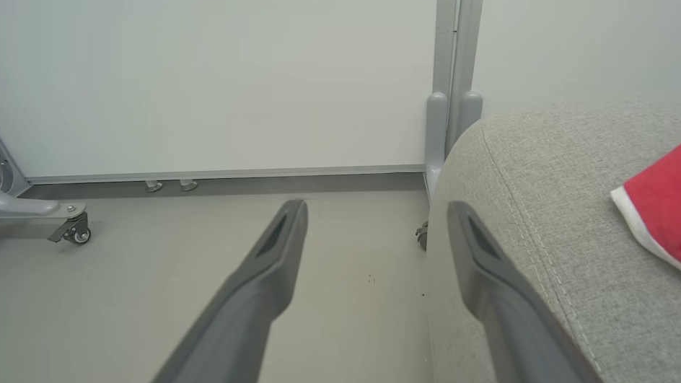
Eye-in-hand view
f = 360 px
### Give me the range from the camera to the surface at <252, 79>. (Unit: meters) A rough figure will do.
0.68 m.

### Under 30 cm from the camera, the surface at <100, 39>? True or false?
False.

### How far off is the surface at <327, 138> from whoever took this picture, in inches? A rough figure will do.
About 29 in.

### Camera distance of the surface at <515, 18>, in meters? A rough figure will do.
The camera is 0.57 m from the surface at <515, 18>.

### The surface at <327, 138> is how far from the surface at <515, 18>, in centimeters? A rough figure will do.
I get 41 cm.

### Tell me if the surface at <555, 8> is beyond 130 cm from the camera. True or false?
False.

